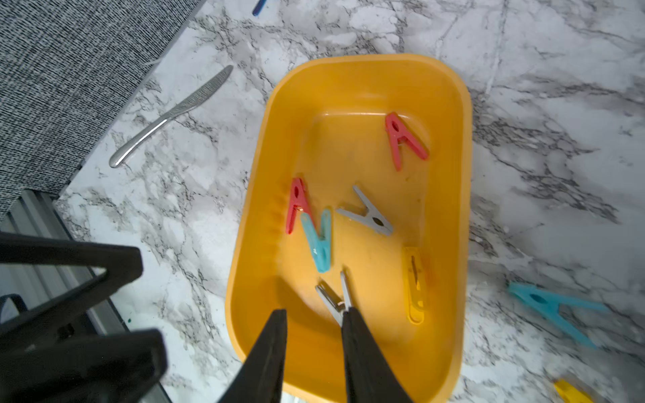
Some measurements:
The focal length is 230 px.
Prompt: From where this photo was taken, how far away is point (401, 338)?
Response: 7.8 inches

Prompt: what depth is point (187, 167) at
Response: 11.9 inches

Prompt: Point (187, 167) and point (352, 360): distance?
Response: 11.9 inches

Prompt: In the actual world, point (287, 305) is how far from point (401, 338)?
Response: 4.3 inches

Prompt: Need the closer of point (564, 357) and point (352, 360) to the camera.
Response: Point (352, 360)

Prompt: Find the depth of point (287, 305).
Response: 9.0 inches

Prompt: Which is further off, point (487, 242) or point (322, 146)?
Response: Point (322, 146)

